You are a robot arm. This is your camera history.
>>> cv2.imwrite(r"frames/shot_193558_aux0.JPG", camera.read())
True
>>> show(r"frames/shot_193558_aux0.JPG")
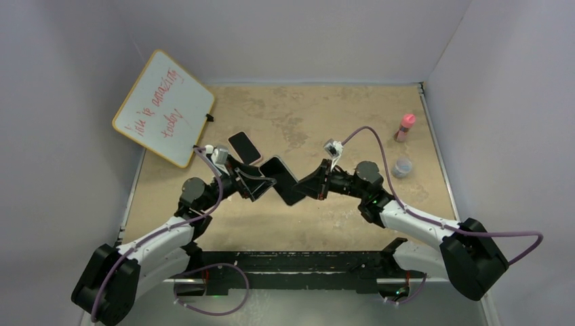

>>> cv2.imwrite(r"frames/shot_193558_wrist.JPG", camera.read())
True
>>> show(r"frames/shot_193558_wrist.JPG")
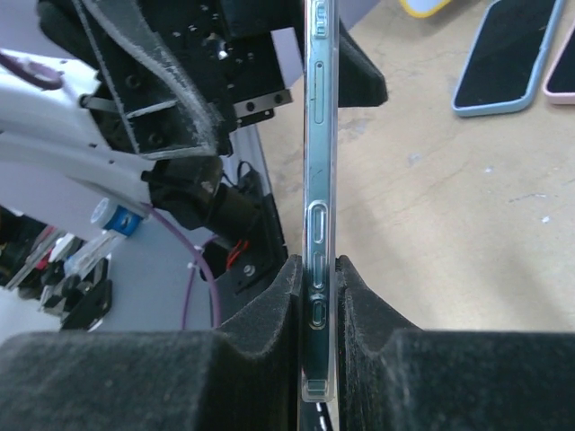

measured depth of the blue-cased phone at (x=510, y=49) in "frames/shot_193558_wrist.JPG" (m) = 0.359
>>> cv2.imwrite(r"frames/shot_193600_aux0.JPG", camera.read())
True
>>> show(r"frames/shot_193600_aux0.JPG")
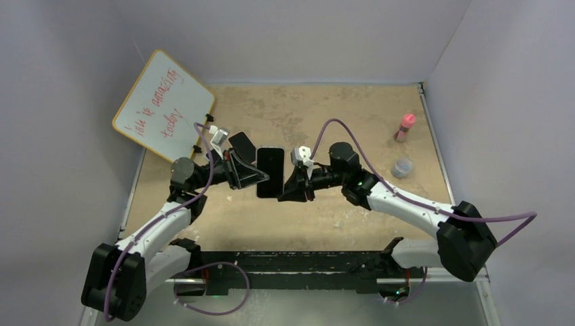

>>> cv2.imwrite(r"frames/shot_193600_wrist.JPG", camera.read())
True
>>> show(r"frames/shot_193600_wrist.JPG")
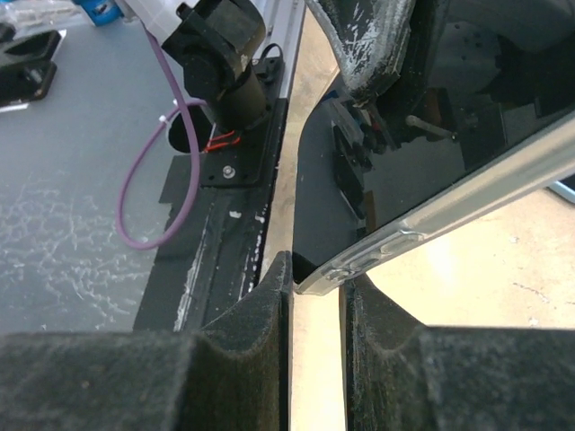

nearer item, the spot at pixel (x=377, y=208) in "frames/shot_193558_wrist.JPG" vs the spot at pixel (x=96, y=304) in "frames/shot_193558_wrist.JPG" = spot at pixel (x=377, y=208) in "frames/shot_193558_wrist.JPG"
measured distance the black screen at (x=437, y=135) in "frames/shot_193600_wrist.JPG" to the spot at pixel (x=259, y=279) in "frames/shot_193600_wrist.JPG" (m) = 0.304
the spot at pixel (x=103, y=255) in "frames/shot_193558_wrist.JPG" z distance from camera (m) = 0.880
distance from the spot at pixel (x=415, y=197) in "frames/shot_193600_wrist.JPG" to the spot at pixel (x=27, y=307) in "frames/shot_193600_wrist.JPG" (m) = 0.464
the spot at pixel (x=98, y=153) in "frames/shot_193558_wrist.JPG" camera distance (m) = 0.425
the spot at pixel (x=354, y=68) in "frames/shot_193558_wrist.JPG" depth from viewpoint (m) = 0.195
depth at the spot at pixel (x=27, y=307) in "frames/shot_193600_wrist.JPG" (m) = 0.425
